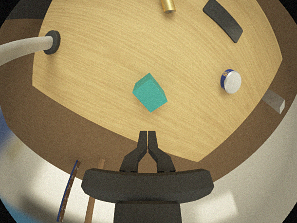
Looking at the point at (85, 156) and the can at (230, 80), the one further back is the point at (85, 156).
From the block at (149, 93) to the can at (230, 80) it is 27.3 centimeters.
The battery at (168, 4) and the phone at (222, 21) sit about 18.2 centimeters from each other.
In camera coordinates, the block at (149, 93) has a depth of 25.0 centimeters.
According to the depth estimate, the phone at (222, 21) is 18.7 centimeters from the camera.
